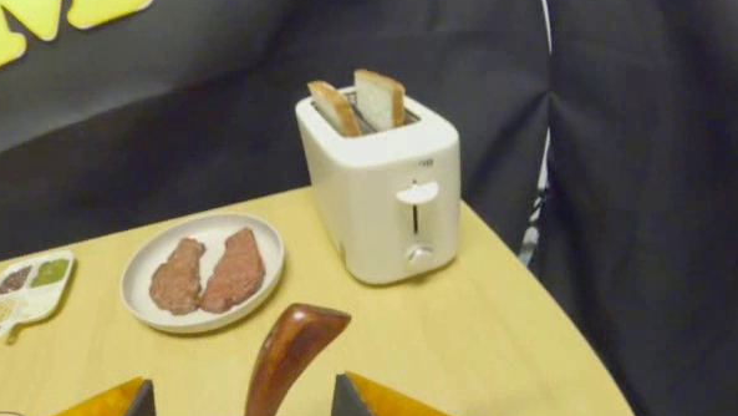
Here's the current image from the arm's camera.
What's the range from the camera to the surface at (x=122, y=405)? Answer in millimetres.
96
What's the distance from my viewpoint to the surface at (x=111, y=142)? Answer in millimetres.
585
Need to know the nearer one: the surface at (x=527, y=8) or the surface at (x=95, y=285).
surface at (x=95, y=285)
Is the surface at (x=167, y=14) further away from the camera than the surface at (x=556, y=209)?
No
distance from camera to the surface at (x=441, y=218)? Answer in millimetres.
371
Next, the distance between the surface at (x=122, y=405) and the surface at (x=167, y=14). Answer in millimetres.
668
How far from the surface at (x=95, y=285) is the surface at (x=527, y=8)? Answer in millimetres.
998
